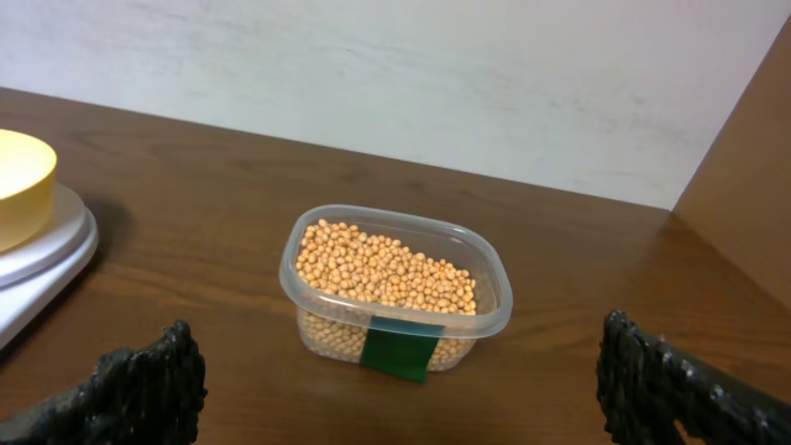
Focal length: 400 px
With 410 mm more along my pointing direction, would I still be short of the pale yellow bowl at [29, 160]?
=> No
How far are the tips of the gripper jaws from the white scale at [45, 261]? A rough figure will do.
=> 288 mm
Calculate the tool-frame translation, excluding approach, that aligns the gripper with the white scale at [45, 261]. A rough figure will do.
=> 233 mm to the left / 64 mm down
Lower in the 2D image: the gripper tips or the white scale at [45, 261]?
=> The gripper tips
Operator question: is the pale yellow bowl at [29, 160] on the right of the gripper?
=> No
